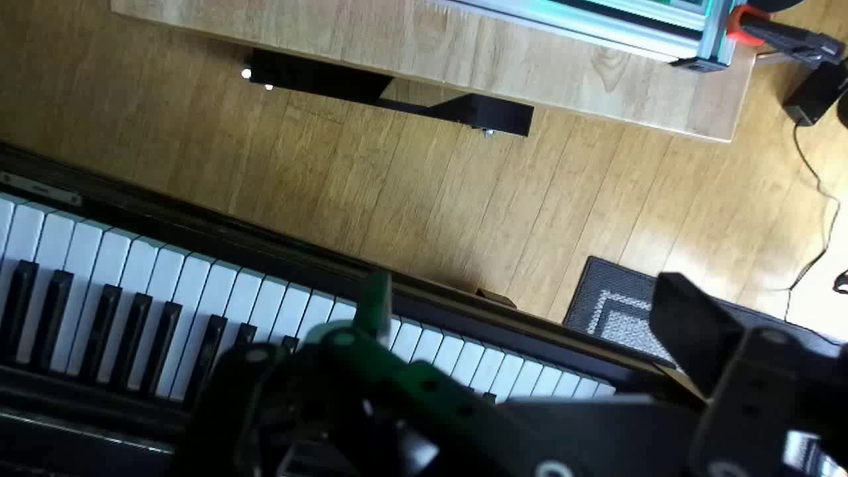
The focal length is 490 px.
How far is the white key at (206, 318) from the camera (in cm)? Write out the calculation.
True span ≈ 14.7 cm
Edges: (179, 400), (226, 263)
Span in pixels = √((226 − 179)² + (400 − 263)²) = 145 px
Distance = focal length × true span ÷ span in pixels = 490 × 14.7 ÷ 145 = 49.7 cm
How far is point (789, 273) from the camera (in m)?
1.379
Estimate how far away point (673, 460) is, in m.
0.082
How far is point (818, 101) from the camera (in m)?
1.271
